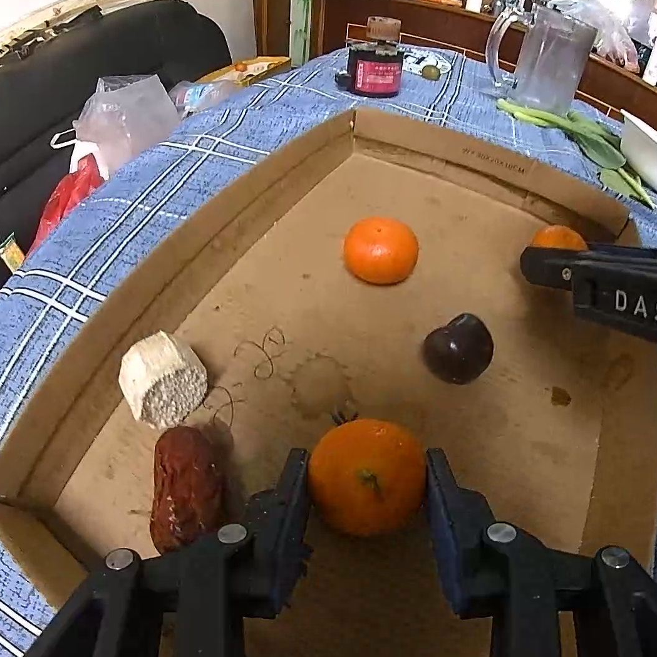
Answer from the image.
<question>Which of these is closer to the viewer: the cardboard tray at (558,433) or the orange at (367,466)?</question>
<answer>The orange.</answer>
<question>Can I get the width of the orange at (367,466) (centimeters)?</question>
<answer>3.3 centimeters.</answer>
